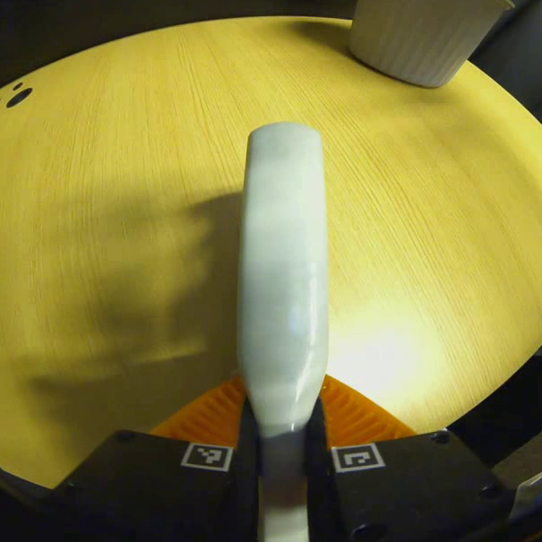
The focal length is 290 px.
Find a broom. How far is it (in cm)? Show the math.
Location: (284, 275)
Endpoints: (237, 342), (328, 342)
Size in the image = 328 - 237 = 91 px
True size ≈ 3.1 cm
Distance from the camera = focal length * true size / size in the image = 290 * 3.1 / 91 = 9.9 cm
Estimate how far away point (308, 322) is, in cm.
9.2
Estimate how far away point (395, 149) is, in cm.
22.9
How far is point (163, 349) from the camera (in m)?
0.16
